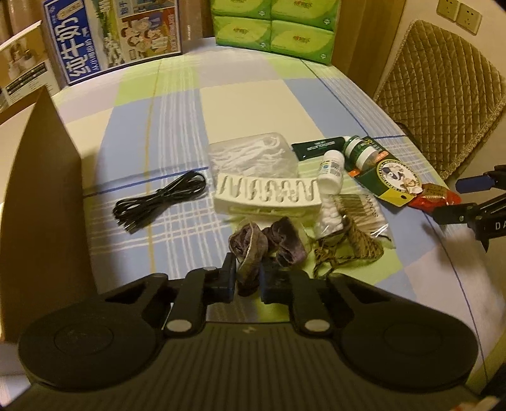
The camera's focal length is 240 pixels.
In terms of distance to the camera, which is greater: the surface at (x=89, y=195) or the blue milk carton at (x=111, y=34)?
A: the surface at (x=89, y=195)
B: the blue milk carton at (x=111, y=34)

B

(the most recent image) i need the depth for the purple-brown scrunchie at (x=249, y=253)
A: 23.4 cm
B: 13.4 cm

B

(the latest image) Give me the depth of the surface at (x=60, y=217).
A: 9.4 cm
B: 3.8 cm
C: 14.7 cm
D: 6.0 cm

C

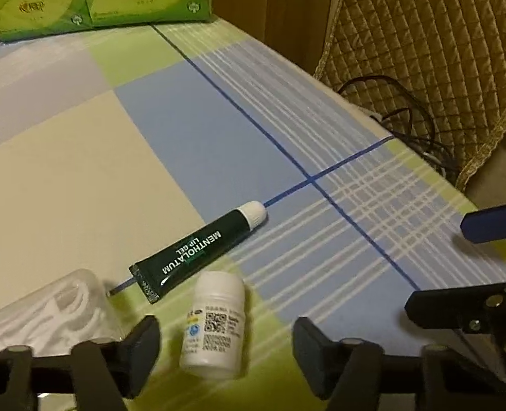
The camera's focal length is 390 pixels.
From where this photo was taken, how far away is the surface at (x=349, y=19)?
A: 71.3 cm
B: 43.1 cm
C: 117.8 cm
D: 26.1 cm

A

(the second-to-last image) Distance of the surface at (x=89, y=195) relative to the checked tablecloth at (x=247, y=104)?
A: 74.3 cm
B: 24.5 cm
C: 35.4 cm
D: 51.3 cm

B

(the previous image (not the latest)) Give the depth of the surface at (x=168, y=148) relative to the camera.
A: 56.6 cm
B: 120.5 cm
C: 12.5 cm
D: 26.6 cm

D

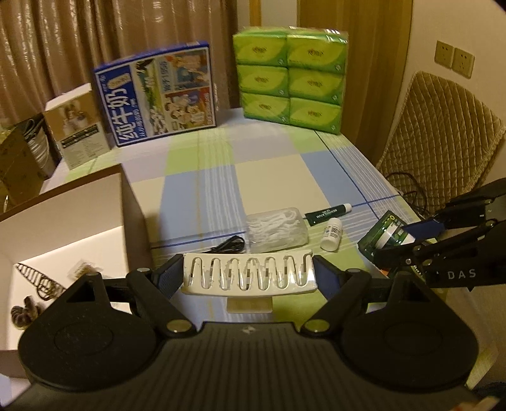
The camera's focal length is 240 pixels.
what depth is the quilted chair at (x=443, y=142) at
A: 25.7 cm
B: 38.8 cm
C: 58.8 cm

C

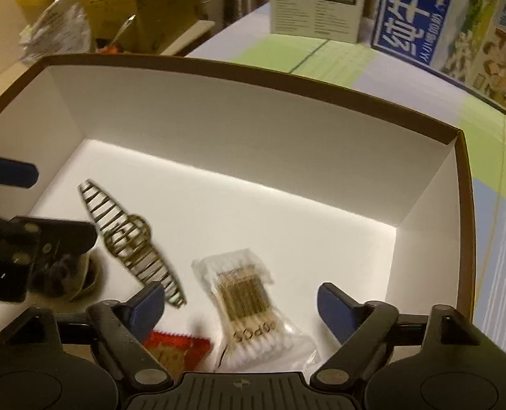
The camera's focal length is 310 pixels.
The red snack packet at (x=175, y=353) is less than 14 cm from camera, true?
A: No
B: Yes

A

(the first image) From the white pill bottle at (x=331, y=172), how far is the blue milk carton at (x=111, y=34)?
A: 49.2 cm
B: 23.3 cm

A

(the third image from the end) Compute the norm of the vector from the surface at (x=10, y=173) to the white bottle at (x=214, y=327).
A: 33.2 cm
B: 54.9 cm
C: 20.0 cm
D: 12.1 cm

C

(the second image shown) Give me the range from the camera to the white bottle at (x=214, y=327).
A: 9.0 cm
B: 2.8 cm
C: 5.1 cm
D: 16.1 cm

D

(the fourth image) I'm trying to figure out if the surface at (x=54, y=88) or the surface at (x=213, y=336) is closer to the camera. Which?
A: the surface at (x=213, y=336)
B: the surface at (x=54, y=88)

A

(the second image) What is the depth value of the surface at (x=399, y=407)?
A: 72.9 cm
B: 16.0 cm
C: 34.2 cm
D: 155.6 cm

B

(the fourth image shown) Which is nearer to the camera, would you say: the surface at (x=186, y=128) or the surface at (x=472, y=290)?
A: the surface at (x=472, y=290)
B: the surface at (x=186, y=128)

A

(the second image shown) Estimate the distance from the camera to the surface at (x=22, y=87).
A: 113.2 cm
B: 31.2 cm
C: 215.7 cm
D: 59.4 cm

B

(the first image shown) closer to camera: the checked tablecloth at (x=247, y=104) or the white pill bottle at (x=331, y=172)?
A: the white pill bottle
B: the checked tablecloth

A

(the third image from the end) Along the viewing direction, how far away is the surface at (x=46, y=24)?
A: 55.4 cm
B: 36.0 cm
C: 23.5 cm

B

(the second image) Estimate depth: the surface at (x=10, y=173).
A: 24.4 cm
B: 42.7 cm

A

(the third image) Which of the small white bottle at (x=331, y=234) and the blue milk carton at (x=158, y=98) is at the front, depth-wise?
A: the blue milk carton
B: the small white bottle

B

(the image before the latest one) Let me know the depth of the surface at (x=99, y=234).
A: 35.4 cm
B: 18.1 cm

A

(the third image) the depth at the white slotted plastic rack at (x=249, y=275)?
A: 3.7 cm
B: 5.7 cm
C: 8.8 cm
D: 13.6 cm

D

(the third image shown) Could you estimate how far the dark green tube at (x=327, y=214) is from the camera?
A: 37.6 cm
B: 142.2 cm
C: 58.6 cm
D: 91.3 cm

A

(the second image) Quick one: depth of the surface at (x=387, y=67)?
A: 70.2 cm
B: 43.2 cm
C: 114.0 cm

A

